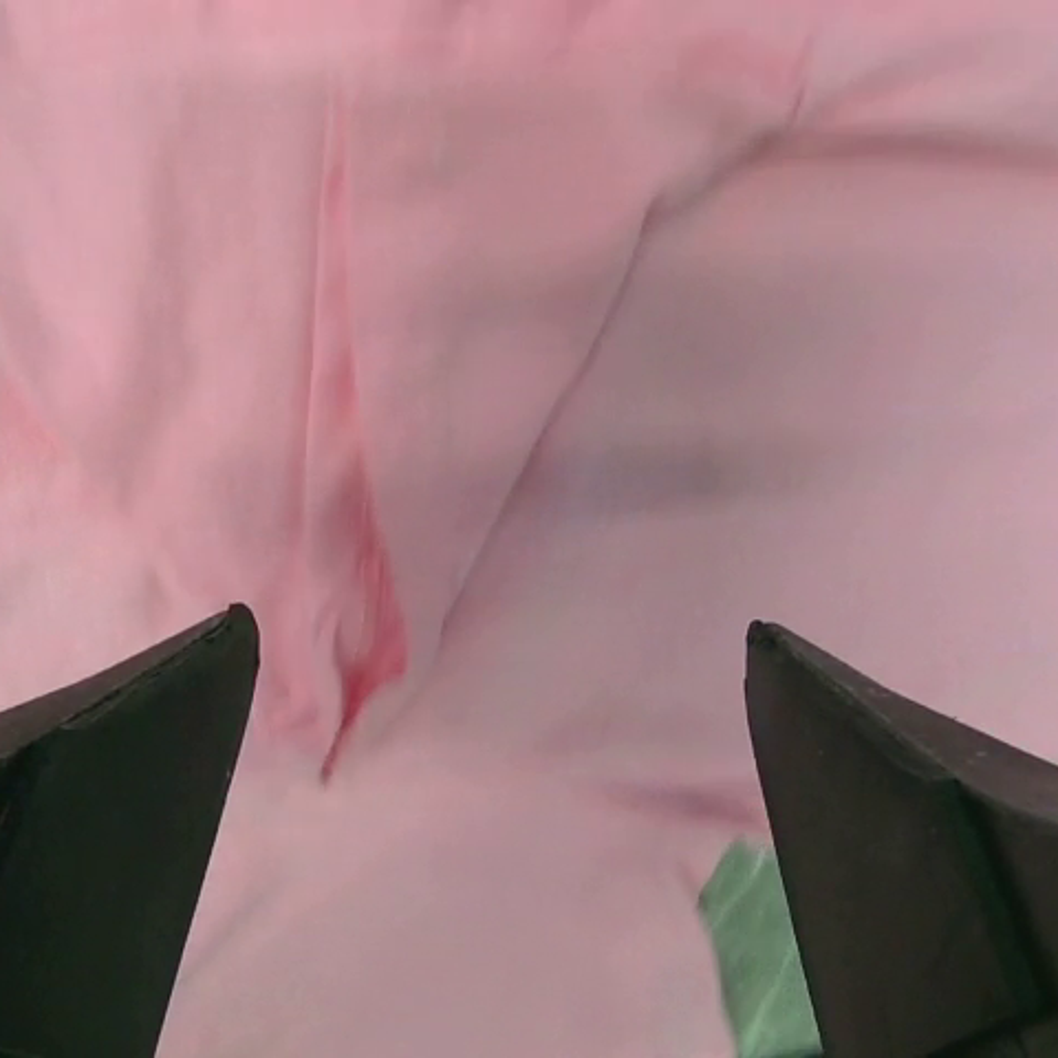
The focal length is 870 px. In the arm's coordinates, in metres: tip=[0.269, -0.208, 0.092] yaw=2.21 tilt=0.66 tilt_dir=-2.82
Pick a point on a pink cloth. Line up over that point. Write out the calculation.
Pink cloth: pixel (519, 342)
Spot straight below the gripper: (439, 523)
Offset right in the picture ≈ 0.020 m
Offset up in the picture ≈ 0.046 m
Picture right, in the arm's axes = (cos(yaw), sin(yaw)) = (cos(2.21), sin(2.21)) = (-0.597, 0.803)
Picture up, in the arm's axes = (-sin(yaw), cos(yaw)) = (-0.803, -0.597)
Move = offset right × picture right + offset up × picture up = 0.020 × (-0.597, 0.803) + 0.046 × (-0.803, -0.597) = (-0.049, -0.011) m
New position = tip + move = (0.269, -0.208) + (-0.049, -0.011) = (0.220, -0.219) m
Distance to move = √((-0.049)² + (-0.011)²) = 0.050 m
Lined up to begin with (within 0.02 m)? 0.050 ≥ 0.02, so no
